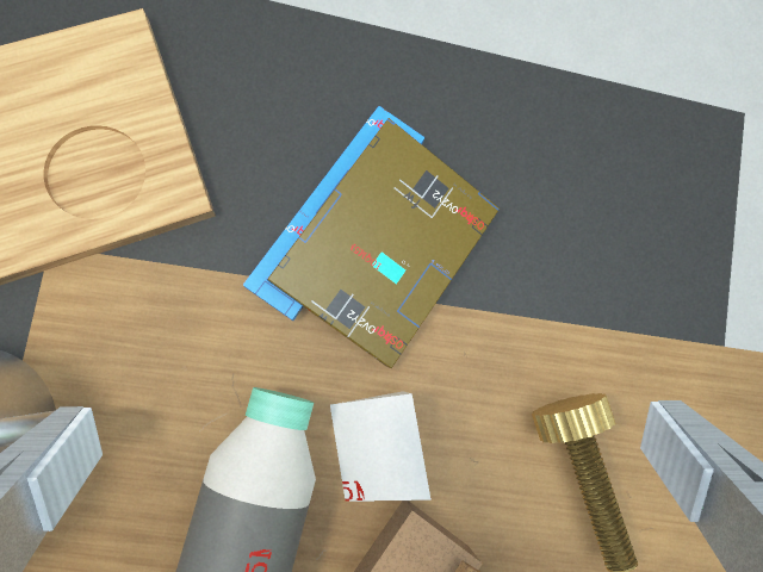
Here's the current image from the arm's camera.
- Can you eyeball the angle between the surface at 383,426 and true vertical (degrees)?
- about 51°
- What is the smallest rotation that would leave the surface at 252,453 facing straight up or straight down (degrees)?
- about 32°
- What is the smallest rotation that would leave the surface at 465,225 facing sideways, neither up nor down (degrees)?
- about 80°
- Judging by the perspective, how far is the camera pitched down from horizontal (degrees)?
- about 80°
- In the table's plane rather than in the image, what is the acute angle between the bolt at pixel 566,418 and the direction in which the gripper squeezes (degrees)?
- about 74°
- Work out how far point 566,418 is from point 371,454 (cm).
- about 10 centimetres
